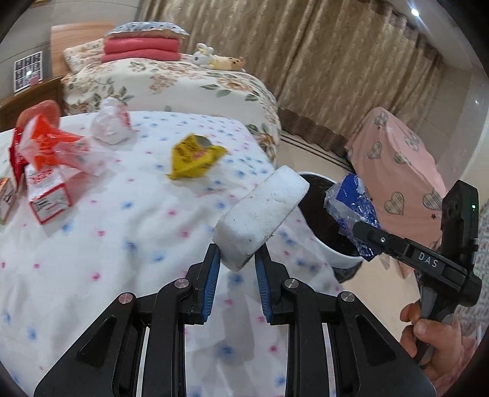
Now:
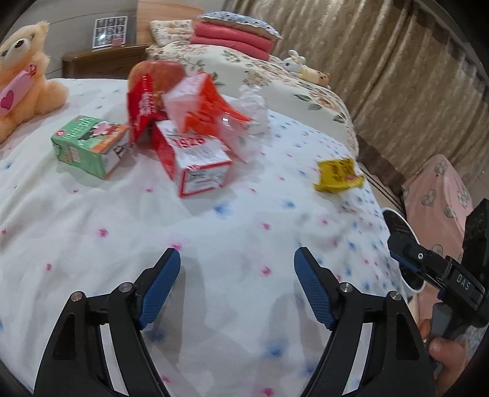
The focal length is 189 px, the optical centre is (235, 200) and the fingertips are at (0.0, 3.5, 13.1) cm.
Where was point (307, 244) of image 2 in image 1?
[144, 242]
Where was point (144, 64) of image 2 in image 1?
[24, 113]
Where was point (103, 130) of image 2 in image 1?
out of view
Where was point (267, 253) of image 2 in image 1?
[98, 259]
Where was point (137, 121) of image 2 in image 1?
[16, 169]
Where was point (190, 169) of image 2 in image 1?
[33, 201]
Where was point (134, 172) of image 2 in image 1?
[18, 212]
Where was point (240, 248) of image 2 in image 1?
[76, 258]
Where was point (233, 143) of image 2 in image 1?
[76, 164]
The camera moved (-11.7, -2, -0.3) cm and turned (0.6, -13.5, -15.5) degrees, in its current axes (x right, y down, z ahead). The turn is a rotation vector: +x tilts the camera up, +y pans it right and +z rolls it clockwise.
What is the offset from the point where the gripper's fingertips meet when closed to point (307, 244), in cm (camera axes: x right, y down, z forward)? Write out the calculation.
In image 1: (144, 242)
Lens distortion: too large to triangulate
Depth: about 16.3 cm
Right of the camera: about 6.7 cm
Down from the camera: about 4.1 cm
From the fingertips = (right, down, depth) - fingertips = (6.7, 4.1, 16.3) - (0.0, 3.5, 13.1) = (6.7, 0.6, 3.2) cm
Between the fingers? no
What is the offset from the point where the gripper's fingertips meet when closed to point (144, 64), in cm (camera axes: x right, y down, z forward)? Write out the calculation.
In image 1: (24, 113)
Lens distortion: too large to triangulate
Depth: about 18.7 cm
Right of the camera: about -12.6 cm
Down from the camera: about -18.9 cm
From the fingertips = (right, down, depth) - fingertips = (-12.6, -18.9, 18.7) - (0.0, 3.5, 13.1) = (-12.6, -22.4, 5.6) cm
Between the fingers? no
